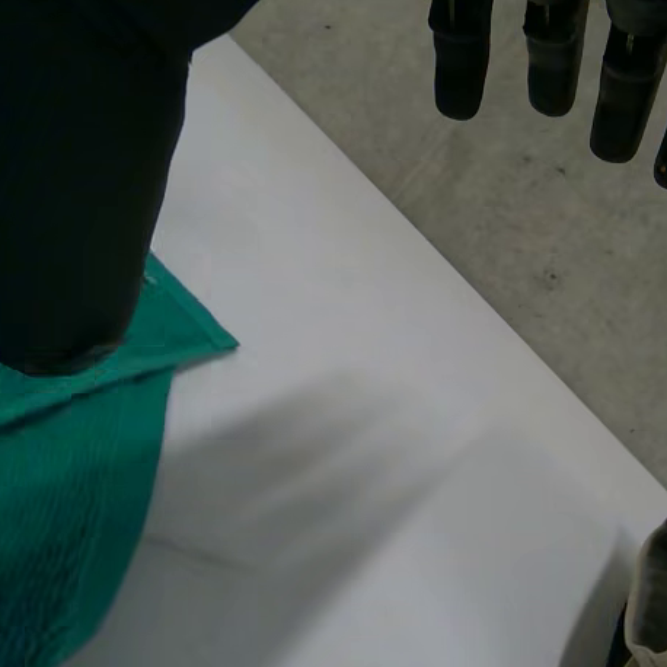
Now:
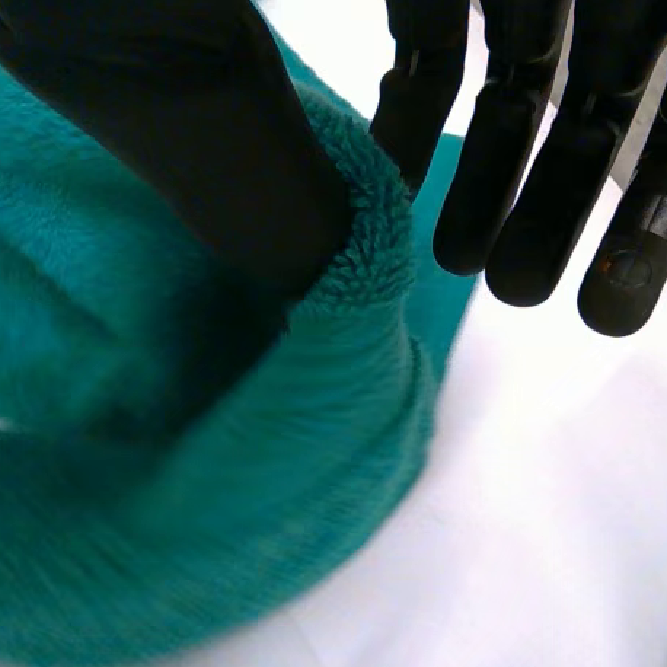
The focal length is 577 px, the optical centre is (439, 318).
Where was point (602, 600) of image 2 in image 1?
[479, 655]
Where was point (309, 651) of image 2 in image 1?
out of view
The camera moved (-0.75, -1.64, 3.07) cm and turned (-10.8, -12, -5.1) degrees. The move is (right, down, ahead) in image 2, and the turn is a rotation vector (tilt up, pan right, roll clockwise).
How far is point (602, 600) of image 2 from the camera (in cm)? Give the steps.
In image 1: (479, 655)
Lens distortion: small
With the camera's turn undone = (479, 655) rotated by (10.8, 12, 5.1) degrees = (571, 537)
Parallax in y = 537 - 600 = -63 px
Pixels from centre = 537 - 318 = 219 px
Depth = (focal length · move down - pixels from centre · move ahead) / parallax = (577 · (-1.64) - 219 · 3.07) / (-63) = (-946.28 - 672.33) / (-63) = -1618.61 / (-63) = 25.7 cm
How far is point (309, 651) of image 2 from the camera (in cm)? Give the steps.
In image 1: out of view, so can't triangulate
Depth ≈ 17.4 cm
